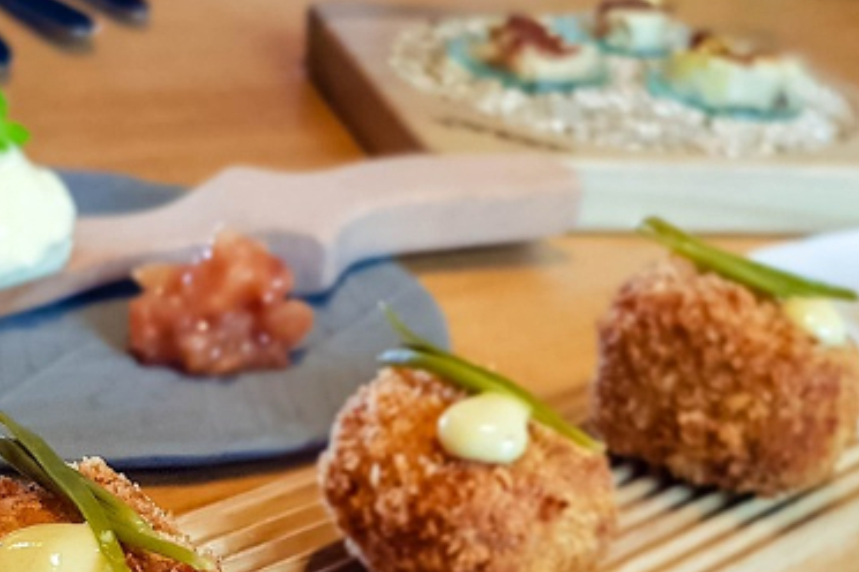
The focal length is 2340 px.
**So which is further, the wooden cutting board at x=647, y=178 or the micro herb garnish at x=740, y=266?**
the wooden cutting board

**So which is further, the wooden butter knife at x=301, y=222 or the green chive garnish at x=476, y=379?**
the wooden butter knife

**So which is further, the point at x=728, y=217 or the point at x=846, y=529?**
the point at x=728, y=217

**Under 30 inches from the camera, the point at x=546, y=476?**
yes

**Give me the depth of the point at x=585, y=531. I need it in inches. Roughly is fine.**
14 inches

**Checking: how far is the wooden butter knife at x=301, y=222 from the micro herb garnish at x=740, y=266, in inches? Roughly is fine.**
4 inches

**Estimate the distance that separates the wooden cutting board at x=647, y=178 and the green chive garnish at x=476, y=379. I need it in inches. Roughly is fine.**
7 inches

